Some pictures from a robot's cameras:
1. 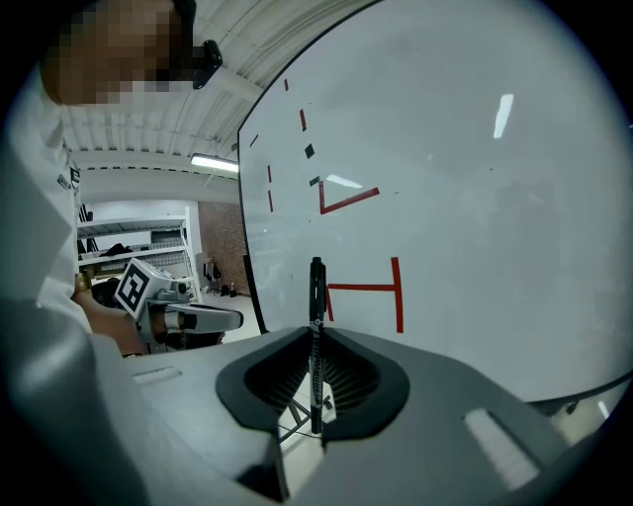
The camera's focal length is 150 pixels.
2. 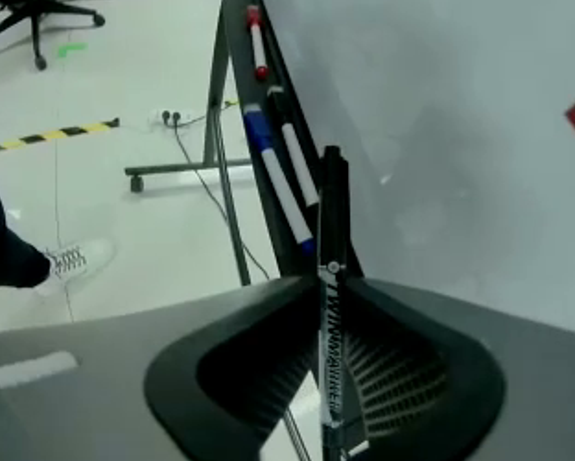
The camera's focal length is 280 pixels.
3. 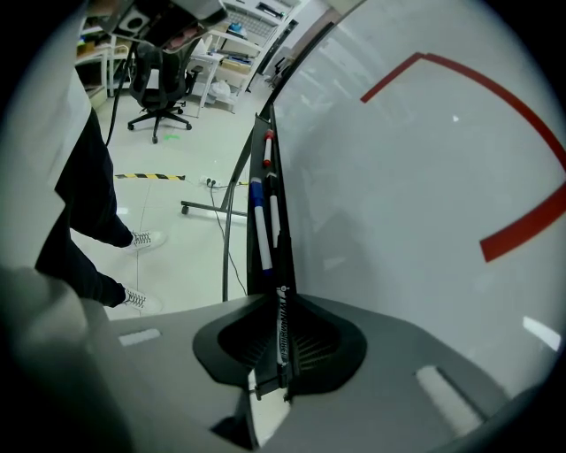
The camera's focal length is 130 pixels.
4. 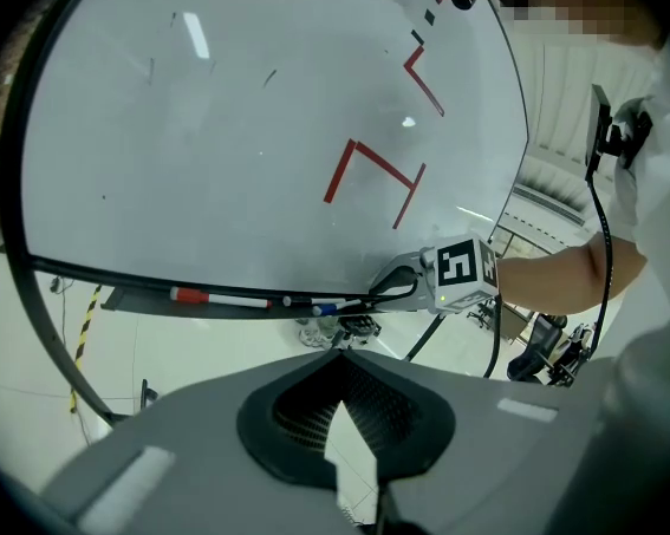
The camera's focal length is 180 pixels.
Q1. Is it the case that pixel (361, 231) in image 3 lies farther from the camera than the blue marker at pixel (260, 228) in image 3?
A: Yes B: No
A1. B: No

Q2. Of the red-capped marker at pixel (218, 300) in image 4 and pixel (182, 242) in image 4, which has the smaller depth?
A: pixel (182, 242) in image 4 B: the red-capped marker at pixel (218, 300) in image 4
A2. A: pixel (182, 242) in image 4

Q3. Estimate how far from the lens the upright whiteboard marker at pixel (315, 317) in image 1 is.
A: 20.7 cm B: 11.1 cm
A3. B: 11.1 cm

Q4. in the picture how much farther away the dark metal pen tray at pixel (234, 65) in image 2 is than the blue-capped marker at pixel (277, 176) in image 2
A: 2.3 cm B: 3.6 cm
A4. B: 3.6 cm

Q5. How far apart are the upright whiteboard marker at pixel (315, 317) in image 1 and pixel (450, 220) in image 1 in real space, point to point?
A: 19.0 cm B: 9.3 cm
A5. A: 19.0 cm

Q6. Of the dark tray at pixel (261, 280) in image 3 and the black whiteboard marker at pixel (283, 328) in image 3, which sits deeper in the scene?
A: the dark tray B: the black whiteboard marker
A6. A: the dark tray

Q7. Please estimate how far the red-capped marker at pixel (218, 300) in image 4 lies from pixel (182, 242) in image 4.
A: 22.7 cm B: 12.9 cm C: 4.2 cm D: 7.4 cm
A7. D: 7.4 cm

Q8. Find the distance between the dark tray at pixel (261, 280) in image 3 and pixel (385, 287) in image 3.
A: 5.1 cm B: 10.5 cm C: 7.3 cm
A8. B: 10.5 cm

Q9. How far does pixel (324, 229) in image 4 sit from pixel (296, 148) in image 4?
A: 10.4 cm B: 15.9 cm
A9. A: 10.4 cm

